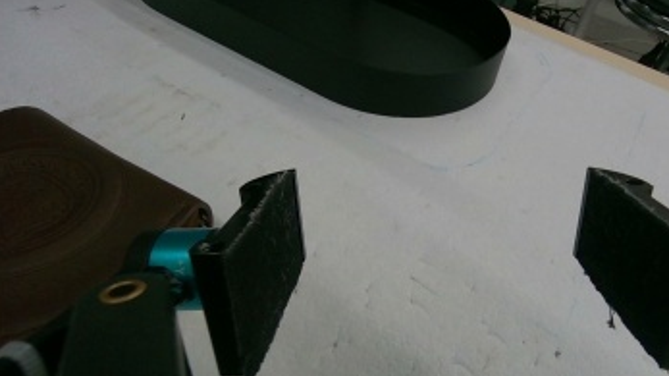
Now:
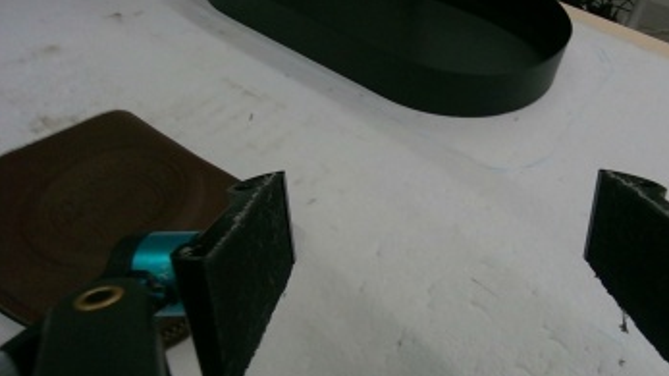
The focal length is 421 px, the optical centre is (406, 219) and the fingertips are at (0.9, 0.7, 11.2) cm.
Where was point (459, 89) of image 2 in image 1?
[400, 89]
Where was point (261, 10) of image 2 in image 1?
[195, 7]
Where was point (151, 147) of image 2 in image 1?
[64, 147]
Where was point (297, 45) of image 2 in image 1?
[236, 44]
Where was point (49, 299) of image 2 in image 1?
out of view
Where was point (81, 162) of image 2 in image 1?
out of view
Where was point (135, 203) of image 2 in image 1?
[41, 206]
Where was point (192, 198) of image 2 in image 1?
[106, 201]
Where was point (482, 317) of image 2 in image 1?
[421, 315]
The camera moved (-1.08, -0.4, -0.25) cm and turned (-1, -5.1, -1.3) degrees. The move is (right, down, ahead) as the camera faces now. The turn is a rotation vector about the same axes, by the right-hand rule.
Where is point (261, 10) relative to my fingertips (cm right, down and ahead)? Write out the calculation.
Match in image 1: (195, 7)
Lens distortion: small
With the camera's turn undone = (195, 7) rotated by (1, 5.1, 1.3) degrees = (243, 2)
Parallax in x = 243 − 261 = -18 px
Pixels from centre = 243 − 406 = -163 px
Depth = (focal length × move right − pixels from centre × move ahead) / parallax = (421 × (-1.08) − (-163) × (-0.25)) / (-18) = (-454.68 − 40.75) / (-18) = -495.43 / (-18) = 27.5 cm
Right of the camera = (x − centre x) × depth / focal length = (261 − 406) × 27.5 / 421 = -9.5 cm
Down from the camera = (y − centre y) × depth / focal length = (10 − 219) × 27.5 / 421 = -13.7 cm
From the fingertips = (right, down, depth) − fingertips = (-9.5, -13.7, 27.5) − (0.9, 0.7, 11.2) = (-10.4, -14.4, 16.3) cm
Between the fingers? no
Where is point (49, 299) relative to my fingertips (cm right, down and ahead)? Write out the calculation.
Match in image 1: out of view, so can't triangulate
Depth by eye ≈ 14.2 cm
Right of the camera ≈ -12.2 cm
Down from the camera ≈ 2.8 cm
From the fingertips = (right, down, depth) − fingertips = (-12.2, 2.8, 14.2) − (0.9, 0.7, 11.2) = (-13.1, 2.1, 3.0) cm
Between the fingers? no
